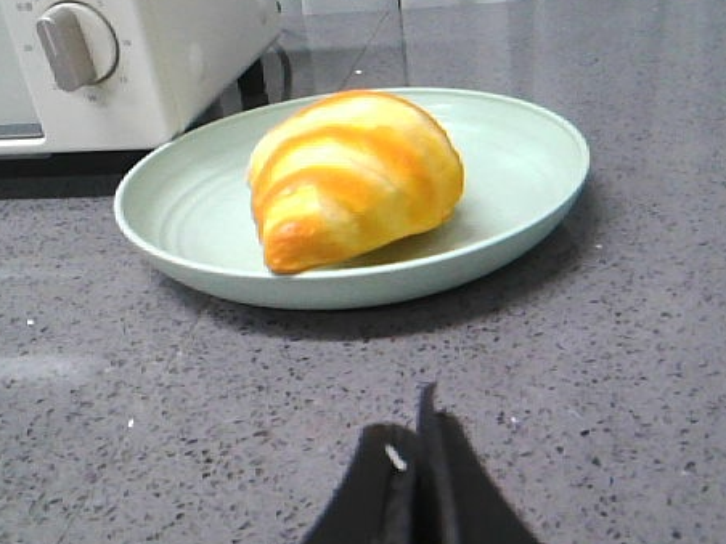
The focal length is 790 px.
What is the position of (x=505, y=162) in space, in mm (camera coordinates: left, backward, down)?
(-67, -367, -51)

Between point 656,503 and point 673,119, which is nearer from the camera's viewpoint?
point 656,503

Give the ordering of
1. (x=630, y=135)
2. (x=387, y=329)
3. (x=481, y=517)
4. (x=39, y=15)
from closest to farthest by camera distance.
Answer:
(x=481, y=517) → (x=387, y=329) → (x=39, y=15) → (x=630, y=135)

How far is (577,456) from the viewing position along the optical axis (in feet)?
0.686

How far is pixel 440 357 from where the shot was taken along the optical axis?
0.254 m

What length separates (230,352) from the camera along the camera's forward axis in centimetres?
27.1

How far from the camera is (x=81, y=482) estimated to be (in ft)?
0.736

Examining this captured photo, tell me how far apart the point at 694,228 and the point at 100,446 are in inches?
9.07

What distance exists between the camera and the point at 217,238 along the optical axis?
337 millimetres

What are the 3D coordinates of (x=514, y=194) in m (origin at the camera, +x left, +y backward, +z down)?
(-0.066, -0.341, -0.034)

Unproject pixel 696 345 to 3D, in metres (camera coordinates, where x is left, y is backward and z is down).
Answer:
(-0.104, -0.244, 0.023)

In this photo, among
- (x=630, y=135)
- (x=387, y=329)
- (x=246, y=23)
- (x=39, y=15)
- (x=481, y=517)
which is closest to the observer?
(x=481, y=517)

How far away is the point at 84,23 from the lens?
34.8 centimetres

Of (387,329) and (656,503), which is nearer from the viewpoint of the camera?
(656,503)

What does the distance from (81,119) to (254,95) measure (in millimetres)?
164

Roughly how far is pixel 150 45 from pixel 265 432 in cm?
20.2

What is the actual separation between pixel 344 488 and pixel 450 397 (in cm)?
14.7

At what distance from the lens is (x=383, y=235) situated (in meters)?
0.270

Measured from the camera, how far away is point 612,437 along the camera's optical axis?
0.700ft

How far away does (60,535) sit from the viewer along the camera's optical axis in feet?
0.684

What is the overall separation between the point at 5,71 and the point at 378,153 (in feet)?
0.671

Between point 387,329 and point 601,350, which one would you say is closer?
point 601,350

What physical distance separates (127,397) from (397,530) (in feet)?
0.621
